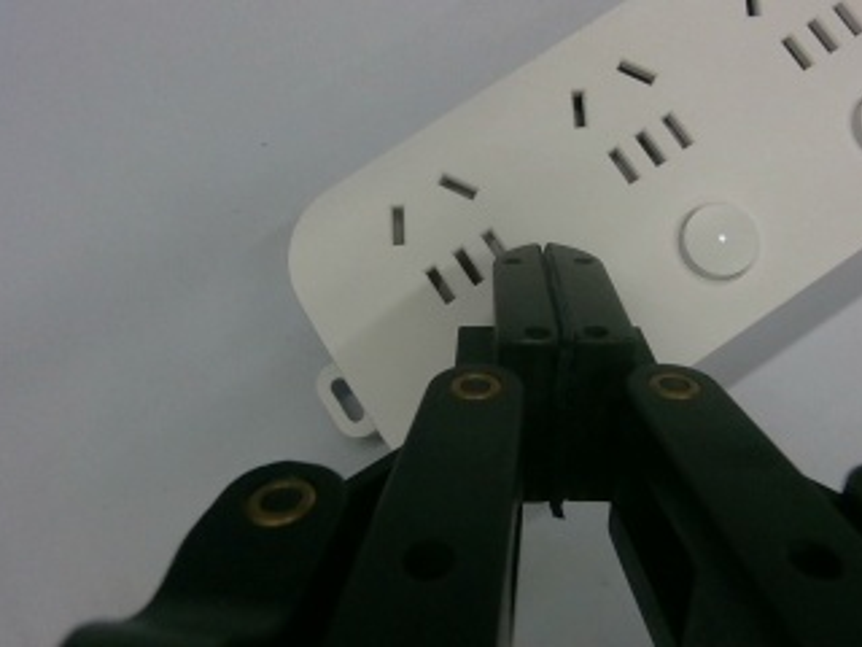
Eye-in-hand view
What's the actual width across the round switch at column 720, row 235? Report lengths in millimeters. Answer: 14
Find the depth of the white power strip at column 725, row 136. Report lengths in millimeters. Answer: 114
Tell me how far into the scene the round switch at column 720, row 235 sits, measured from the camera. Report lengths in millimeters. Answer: 111
